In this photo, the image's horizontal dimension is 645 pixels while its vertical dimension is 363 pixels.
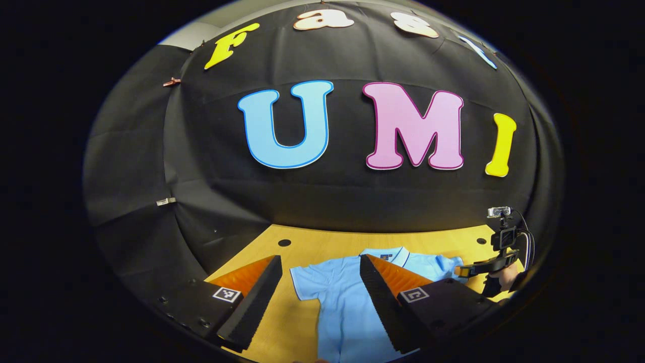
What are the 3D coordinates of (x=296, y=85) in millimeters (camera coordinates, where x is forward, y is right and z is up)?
(415, -81, 352)

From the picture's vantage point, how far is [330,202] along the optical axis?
571 millimetres

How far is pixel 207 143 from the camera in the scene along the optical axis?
1.762 feet

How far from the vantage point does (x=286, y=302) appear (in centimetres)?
29.5

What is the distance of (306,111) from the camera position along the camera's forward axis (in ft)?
1.452

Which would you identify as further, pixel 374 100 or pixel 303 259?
pixel 303 259

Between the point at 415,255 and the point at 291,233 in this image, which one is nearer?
the point at 415,255

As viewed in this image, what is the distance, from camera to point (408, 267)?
37.8cm

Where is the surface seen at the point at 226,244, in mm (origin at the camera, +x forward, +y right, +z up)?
(649, -473, -337)

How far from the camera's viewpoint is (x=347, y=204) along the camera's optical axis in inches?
22.12

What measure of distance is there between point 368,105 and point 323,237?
559mm

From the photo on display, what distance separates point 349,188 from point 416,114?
0.351 m

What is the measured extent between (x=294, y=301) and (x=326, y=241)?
0.312 m

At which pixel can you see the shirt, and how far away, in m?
(342, 302), 0.284 m

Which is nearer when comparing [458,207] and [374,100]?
[374,100]

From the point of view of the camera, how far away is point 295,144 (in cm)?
48.9

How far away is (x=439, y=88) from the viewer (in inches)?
12.86

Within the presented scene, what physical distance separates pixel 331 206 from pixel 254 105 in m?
0.495
